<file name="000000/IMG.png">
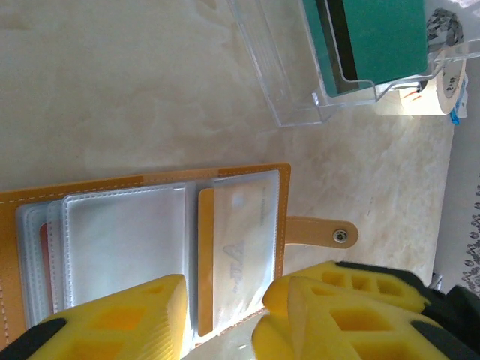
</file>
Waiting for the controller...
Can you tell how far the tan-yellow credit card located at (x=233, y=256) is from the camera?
17.2 cm
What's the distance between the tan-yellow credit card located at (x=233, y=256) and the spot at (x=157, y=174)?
6.7 cm
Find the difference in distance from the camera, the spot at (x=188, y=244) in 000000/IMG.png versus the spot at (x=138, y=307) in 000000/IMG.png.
7.9 cm
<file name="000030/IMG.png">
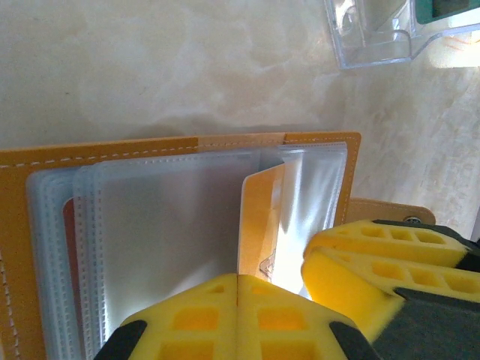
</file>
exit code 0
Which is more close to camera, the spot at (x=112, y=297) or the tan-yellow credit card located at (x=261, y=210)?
The spot at (x=112, y=297)
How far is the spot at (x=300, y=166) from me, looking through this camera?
13.0 cm
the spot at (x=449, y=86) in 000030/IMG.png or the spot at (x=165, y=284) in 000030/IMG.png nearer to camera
The spot at (x=165, y=284) in 000030/IMG.png
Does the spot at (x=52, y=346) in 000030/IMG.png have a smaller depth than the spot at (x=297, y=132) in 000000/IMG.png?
Yes
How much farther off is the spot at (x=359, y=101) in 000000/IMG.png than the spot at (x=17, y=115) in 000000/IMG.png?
7.7 cm
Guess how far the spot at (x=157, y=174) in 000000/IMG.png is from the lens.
14.1 cm
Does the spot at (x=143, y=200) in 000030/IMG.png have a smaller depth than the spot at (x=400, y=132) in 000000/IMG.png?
Yes
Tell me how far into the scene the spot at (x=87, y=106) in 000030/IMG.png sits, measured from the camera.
7.7 cm
